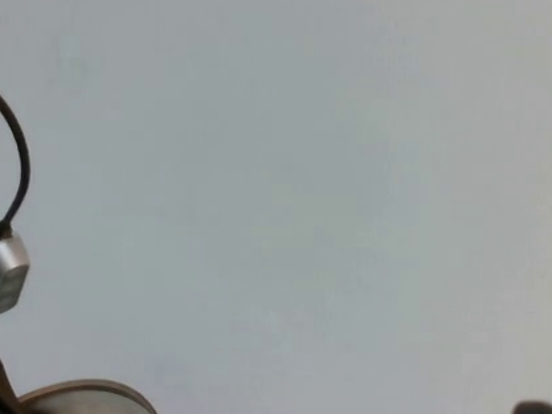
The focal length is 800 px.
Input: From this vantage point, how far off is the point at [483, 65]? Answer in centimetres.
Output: 58.0 cm
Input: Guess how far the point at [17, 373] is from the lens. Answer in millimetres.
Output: 802 mm
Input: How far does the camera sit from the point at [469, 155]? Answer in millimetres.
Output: 590 mm
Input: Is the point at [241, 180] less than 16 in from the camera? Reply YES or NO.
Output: NO
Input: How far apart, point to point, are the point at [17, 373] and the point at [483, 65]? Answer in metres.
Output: 0.536 m
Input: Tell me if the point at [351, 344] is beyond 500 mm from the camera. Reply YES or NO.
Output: YES
